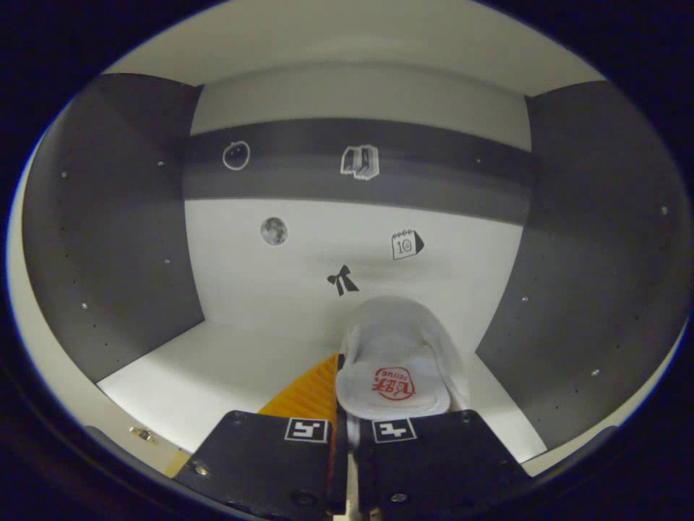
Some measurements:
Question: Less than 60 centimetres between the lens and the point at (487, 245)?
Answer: Yes.

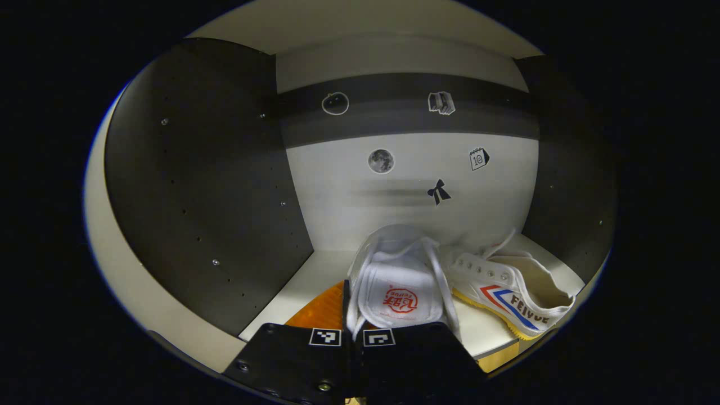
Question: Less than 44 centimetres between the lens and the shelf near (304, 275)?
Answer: Yes.

